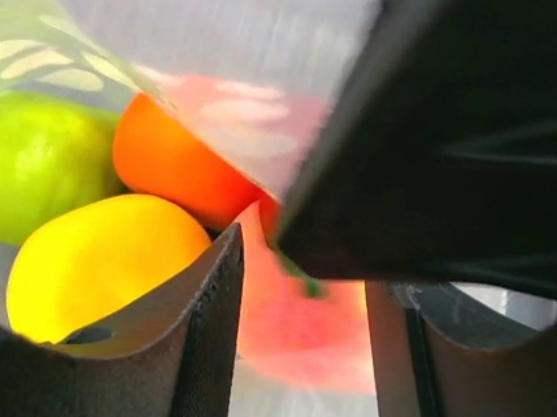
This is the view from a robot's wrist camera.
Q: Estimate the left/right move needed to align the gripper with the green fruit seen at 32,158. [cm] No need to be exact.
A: Left 12 centimetres
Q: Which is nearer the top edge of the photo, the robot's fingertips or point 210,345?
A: The robot's fingertips
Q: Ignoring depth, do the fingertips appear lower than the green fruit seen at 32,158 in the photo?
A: Yes
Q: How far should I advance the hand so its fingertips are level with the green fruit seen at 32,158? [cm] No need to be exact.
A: 6 centimetres
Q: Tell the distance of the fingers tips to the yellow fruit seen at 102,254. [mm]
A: 85 millimetres
